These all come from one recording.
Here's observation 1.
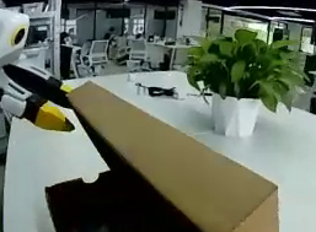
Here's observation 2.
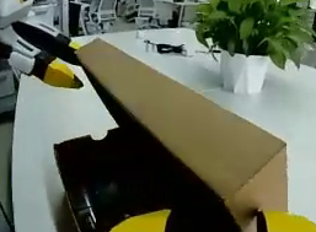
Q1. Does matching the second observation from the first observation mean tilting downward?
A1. Yes

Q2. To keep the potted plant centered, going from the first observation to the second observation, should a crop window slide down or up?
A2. Up

